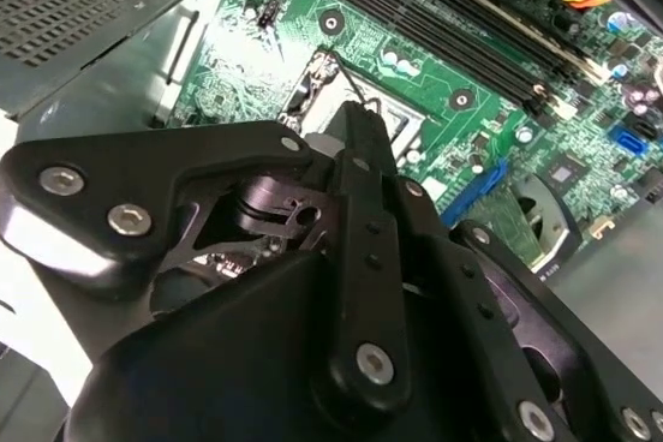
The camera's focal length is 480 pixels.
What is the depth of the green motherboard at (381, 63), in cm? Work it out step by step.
True span ≈ 23.3 cm
Opposite edges: (222, 1), (649, 169)
Span in pixels = √((649 − 222)² + (169 − 1)²) = 459 px
Distance from the camera = focal length × true span ÷ span in pixels = 480 × 23.3 ÷ 459 = 24.4 cm
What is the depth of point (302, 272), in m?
0.085
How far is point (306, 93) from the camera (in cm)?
23.7
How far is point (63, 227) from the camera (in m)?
0.066
